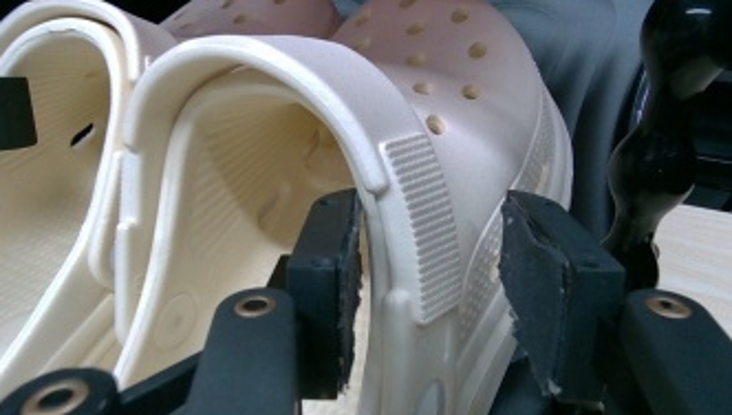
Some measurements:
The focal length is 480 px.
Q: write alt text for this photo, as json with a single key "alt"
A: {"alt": "black gripper jaws on either side of the edge of a white clog, with another clog beside it"}
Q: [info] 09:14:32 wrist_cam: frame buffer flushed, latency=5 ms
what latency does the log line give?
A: 5 ms
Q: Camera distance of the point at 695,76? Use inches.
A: About 3.2 inches.
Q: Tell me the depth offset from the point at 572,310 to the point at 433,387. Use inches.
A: The point at 433,387 is farther by 0.9 inches.
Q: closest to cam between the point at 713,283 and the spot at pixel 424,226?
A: The spot at pixel 424,226 sits closer.
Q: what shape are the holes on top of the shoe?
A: they're small and round.
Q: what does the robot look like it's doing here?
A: it seems to be about to grip the side of a white clog, with one jaw inside it and one outside.
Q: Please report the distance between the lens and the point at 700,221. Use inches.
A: Maybe 15.9 inches.
